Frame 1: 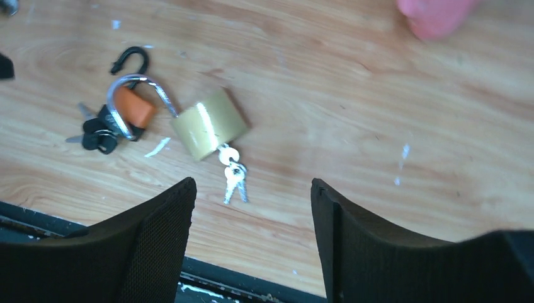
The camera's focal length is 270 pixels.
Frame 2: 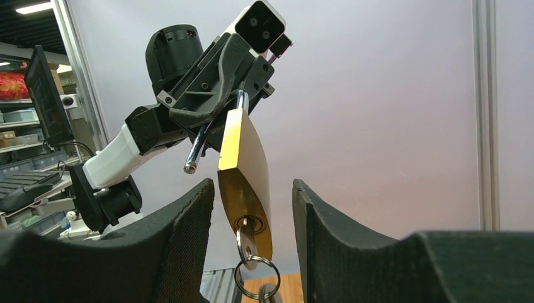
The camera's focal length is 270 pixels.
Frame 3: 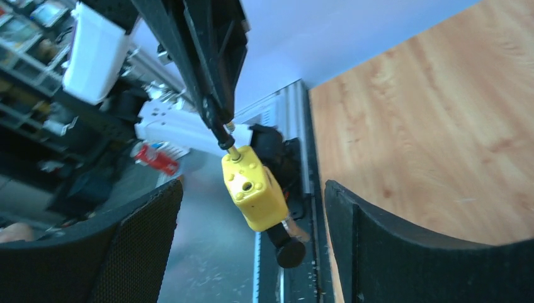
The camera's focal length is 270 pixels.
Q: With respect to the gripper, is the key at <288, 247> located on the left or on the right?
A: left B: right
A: B
